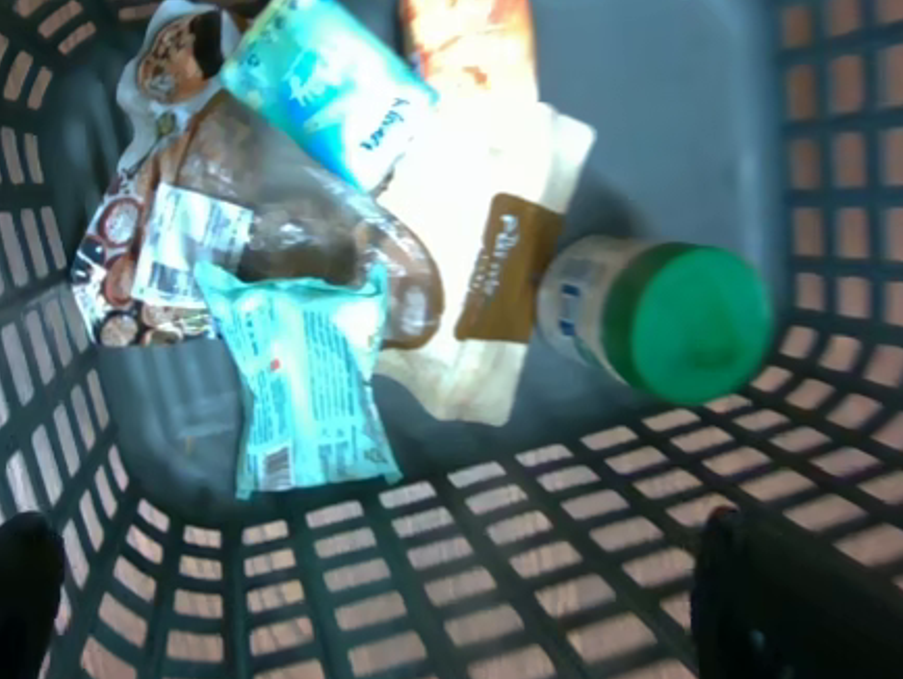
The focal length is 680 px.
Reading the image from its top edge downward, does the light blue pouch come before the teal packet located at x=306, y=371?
Yes
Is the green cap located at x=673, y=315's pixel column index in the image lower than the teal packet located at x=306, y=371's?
No
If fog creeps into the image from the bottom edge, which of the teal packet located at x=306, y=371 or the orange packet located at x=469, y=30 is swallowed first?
The teal packet
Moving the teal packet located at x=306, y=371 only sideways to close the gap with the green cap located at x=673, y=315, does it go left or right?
Right
